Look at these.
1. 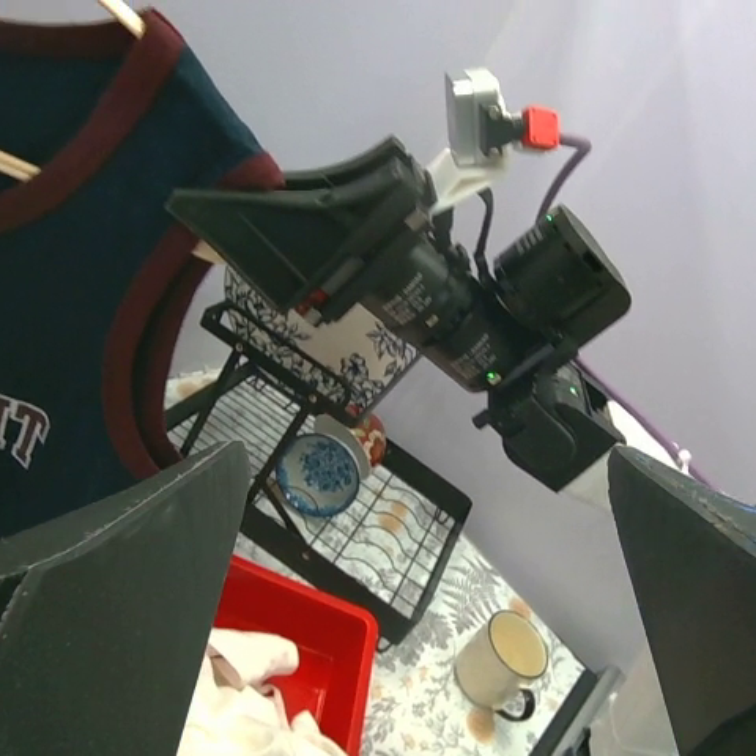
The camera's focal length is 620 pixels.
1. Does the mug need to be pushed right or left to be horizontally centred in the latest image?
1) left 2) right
1
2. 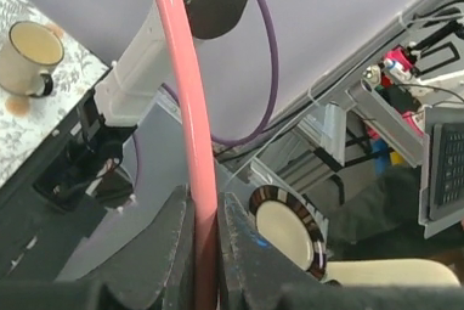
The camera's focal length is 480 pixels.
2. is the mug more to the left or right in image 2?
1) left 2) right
1
